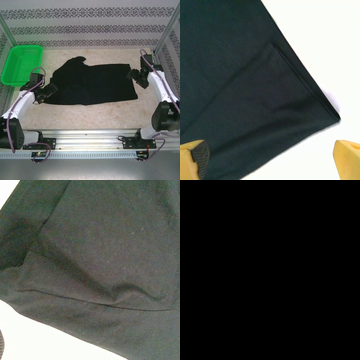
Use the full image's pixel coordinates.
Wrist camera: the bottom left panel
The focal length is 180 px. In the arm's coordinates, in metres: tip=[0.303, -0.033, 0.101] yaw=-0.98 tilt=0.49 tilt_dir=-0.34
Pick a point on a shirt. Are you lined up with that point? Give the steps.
Shirt: pixel (121, 242)
Where the gripper would land: (57, 295)
Gap right in the picture ≈ 0.070 m
Gap up in the picture ≈ 0.048 m
Picture right, in the arm's axes = (cos(yaw), sin(yaw)) = (cos(-0.98), sin(-0.98)) = (0.557, -0.830)
Picture up, in the arm's axes = (-sin(yaw), cos(yaw)) = (0.830, 0.557)
Move = gap right * picture right + gap up * picture up = 0.070 * (0.557, -0.830) + 0.048 * (0.830, 0.557) = (0.079, -0.031) m
Target = tip + move = (0.303, -0.033) + (0.079, -0.031) = (0.382, -0.064) m
Length of the move = sqrt(0.079^2 + (-0.031)^2) = 0.085 m
Lined up (within 0.02 m)? 0.085 >= 0.02, so no
